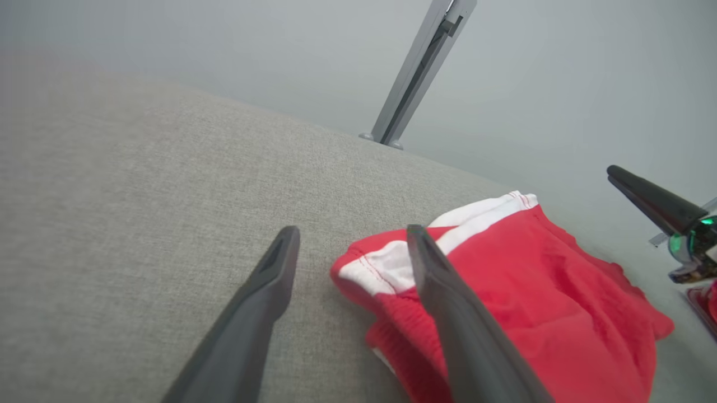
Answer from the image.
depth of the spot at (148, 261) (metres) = 0.130
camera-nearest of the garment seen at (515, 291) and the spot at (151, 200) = spot at (151, 200)
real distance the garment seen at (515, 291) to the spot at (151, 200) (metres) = 0.237
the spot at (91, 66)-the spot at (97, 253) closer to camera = spot at (97, 253)
